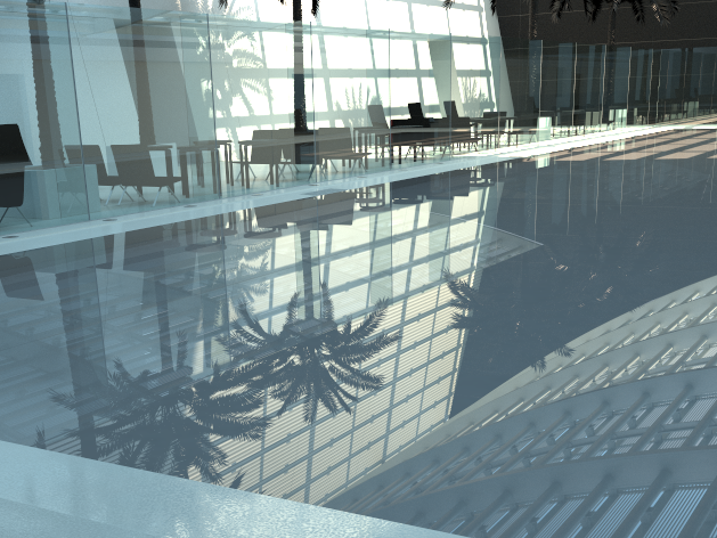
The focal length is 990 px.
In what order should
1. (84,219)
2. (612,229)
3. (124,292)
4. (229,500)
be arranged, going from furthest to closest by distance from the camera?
1. (84,219)
2. (612,229)
3. (124,292)
4. (229,500)

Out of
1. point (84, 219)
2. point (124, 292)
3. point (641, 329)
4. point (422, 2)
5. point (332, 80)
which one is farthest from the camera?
point (422, 2)

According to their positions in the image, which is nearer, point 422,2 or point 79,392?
point 79,392

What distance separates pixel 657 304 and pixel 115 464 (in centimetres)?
450

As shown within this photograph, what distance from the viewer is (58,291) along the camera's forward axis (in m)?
8.56

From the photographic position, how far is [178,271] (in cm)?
939

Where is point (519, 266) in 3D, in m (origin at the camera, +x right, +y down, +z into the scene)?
(1.45, -0.01, 9.17)

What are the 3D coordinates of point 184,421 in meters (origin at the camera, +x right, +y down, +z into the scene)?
(-0.87, 0.75, 4.89)

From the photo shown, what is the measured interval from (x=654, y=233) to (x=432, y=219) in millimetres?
2886

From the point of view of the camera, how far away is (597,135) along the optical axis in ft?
107

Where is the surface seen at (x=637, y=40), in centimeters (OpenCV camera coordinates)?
(1051, -843, 3994)

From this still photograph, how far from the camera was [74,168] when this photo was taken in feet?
42.9

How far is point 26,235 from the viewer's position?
12044mm

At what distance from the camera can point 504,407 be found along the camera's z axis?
16.4 feet

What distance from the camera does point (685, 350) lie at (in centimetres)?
603

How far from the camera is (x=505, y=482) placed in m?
3.98

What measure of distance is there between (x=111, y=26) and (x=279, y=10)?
51.8 ft

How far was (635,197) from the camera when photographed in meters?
14.6

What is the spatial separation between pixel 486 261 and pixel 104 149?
6.28 meters

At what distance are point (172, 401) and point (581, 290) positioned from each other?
12.9ft

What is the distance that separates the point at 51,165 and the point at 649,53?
28.5 meters

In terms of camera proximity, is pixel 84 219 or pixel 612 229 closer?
pixel 612 229

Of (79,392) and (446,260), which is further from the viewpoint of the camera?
(446,260)
